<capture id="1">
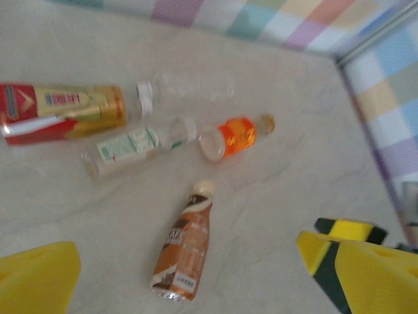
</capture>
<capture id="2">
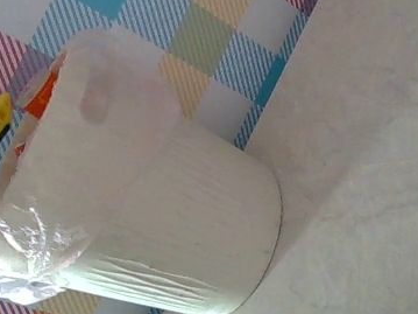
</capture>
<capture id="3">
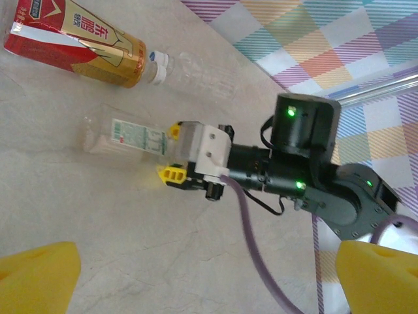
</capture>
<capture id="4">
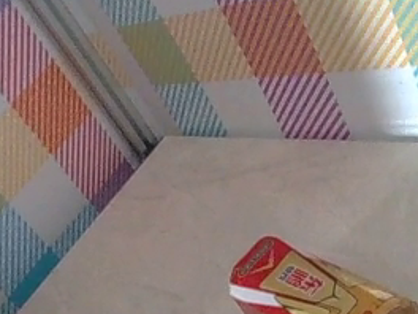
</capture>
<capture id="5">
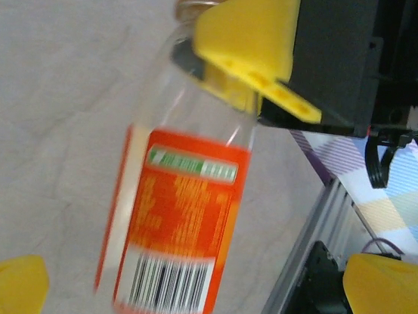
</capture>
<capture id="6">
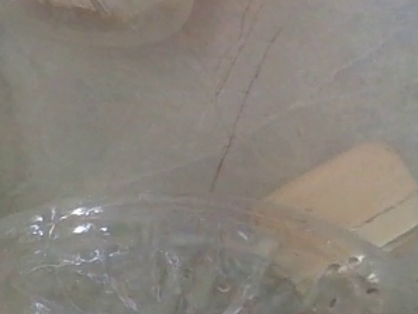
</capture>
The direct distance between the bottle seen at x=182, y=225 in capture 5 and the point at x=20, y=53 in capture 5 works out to 33.0 cm.
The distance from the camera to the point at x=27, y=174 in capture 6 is 13.2 cm.
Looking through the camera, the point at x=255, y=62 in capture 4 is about 67.4 cm away.
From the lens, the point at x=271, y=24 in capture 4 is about 62.3 cm away.
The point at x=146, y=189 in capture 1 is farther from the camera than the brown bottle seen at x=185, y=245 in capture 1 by 5.8 cm.
